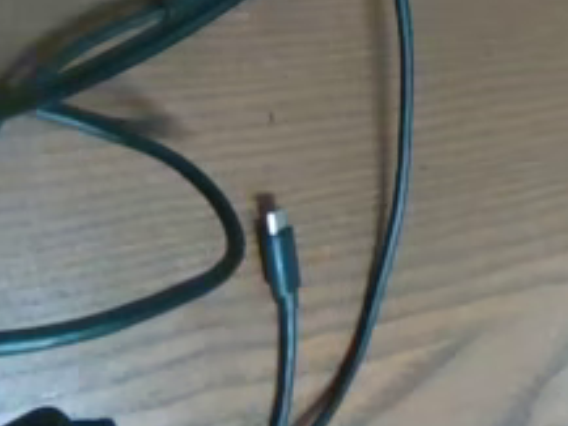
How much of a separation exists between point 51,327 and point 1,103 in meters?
0.063

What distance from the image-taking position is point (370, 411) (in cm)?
30.9

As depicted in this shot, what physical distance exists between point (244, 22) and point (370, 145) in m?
0.061

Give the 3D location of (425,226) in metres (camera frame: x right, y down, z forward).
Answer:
(0.052, 0.005, 0.315)

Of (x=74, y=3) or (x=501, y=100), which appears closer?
(x=74, y=3)

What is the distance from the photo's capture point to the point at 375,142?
30.3cm

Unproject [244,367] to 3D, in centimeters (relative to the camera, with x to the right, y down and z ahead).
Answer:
(-1.1, 4.9, 28.7)

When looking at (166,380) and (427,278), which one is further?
(427,278)

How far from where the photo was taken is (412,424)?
1.040ft

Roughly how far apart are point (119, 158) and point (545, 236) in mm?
174

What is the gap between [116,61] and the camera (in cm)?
26.1

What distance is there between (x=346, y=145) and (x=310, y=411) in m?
0.090

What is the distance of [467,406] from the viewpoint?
328 millimetres

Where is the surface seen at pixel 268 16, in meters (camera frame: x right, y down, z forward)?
(-0.005, -0.064, 0.282)

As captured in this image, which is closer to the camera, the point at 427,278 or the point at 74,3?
the point at 74,3

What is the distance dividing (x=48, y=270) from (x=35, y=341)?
1.9 centimetres

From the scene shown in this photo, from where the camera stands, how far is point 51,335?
0.258 m

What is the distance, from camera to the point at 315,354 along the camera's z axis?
11.73 inches

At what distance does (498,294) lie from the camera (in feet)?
1.090

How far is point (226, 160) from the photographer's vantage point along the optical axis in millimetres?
280

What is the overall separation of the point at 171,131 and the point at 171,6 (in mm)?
38
